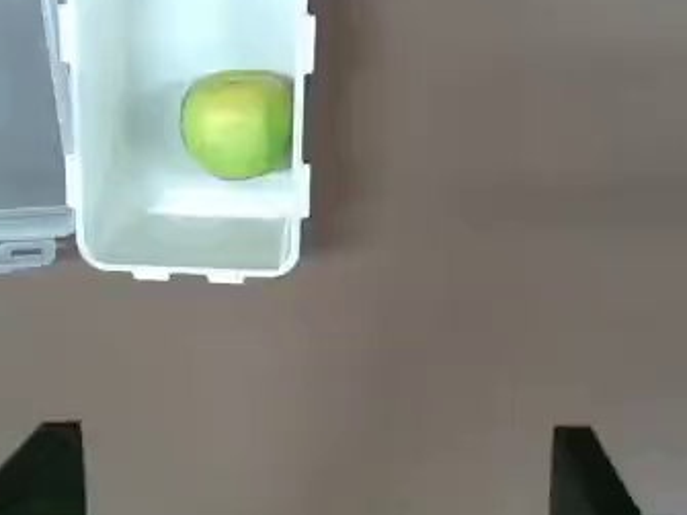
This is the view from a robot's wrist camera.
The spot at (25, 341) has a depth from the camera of 67.7cm.
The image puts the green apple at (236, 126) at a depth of 50.7cm.
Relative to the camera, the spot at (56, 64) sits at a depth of 59.6cm.
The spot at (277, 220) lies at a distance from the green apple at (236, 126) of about 12.9cm.
